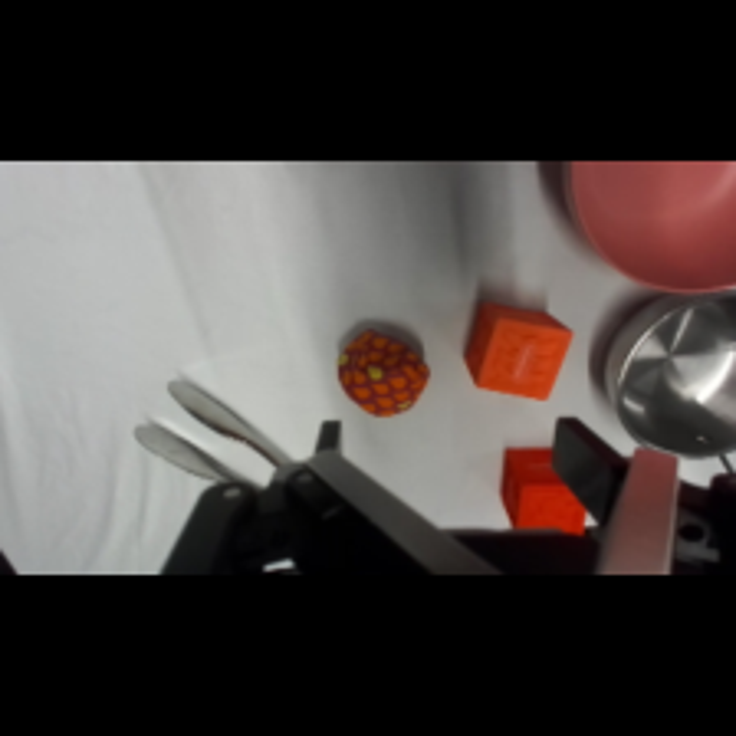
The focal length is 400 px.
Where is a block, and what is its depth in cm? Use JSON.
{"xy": [517, 349], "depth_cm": 28.9}
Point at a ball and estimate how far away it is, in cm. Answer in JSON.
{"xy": [382, 369], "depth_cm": 30.2}
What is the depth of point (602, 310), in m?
0.32
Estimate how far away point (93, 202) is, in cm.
30.6
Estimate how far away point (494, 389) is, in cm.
30.3
